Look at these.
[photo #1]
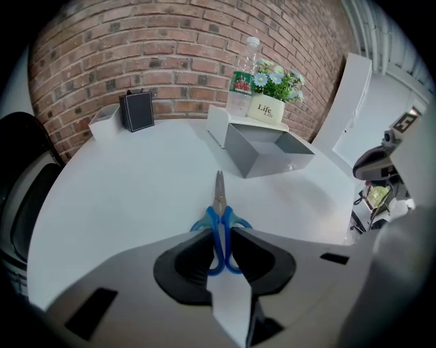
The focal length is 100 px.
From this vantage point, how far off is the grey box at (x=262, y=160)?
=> Around 0.159 metres
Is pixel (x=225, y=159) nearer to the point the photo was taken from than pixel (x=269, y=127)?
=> Yes
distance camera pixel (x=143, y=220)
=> Around 0.103 metres
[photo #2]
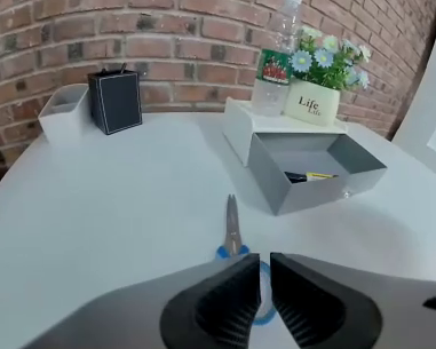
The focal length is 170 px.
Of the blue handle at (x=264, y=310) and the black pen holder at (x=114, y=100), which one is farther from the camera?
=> The black pen holder
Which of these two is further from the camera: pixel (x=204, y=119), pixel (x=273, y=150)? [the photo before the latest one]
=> Pixel (x=204, y=119)
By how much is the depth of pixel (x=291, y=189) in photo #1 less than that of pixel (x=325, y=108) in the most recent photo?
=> 0.082 metres
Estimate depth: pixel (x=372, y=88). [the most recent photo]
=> Around 0.580 metres
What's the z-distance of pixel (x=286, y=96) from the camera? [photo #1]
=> Around 0.217 metres
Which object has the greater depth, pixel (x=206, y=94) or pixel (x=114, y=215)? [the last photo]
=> Pixel (x=206, y=94)
